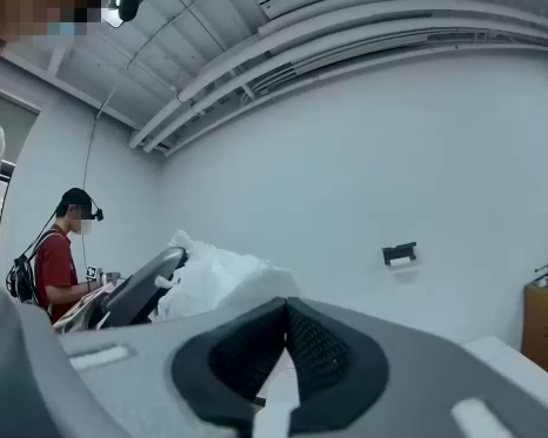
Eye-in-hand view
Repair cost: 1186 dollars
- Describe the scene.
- A wide-angle view shows a room with pale walls and pipes running along the ceiling. A person in a red shirt and dark cap stands at the left, near a pile of white crumpled material. Black gripper fingers fill the bottom center, and part of a brown box-like object shows at the right edge.
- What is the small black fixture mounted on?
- The small black fixture is mounted on the white wall.
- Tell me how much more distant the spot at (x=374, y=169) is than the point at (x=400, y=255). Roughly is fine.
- 17 centimeters behind.
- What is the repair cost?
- 1186 dollars
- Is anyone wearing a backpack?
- Yes, the person at the left has a backpack on.
